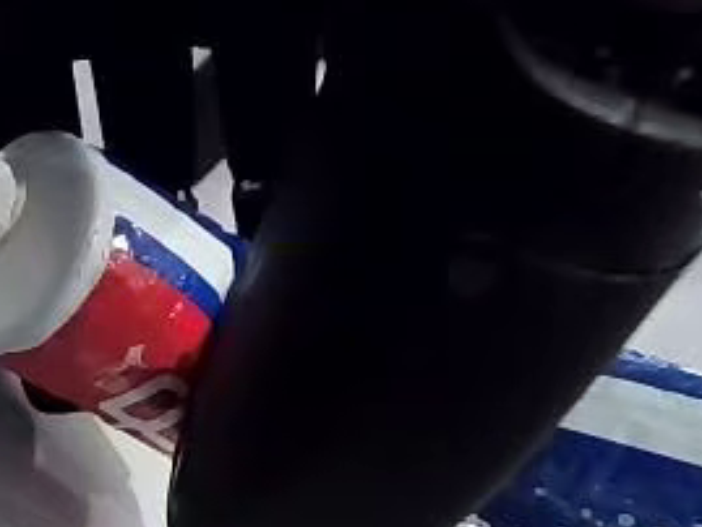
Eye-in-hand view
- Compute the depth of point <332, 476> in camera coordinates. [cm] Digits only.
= 6.4
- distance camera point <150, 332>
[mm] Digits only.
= 93
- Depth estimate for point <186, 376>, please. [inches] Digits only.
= 3.8
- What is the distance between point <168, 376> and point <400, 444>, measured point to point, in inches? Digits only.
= 1.8
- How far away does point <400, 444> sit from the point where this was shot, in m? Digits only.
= 0.060
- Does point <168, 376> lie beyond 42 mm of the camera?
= yes
